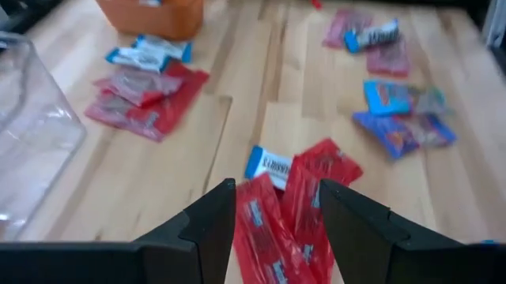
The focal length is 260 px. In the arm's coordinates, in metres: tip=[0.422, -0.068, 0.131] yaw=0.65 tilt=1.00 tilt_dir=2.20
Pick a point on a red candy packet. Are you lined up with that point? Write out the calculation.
Red candy packet: pixel (269, 255)
Spot straight below the gripper: (263, 260)
Error right in the picture: about 0.005 m
Error up in the picture: about 0.004 m
Picture right, in the arm's axes = (cos(yaw), sin(yaw)) = (cos(0.65), sin(0.65)) = (0.796, 0.605)
Picture up, in the arm's axes = (-sin(yaw), cos(yaw)) = (-0.605, 0.796)
Move = error right * picture right + error up * picture up = 0.005 * (0.796, 0.605) + 0.004 * (-0.605, 0.796) = (0.002, 0.006) m
Goal = tip + move = (0.422, -0.068) + (0.002, 0.006) = (0.424, -0.062) m
Length of the move = sqrt(0.002^2 + 0.006^2) = 0.006 m
Lined up (within 0.02 m)? 0.006 < 0.02, so yes
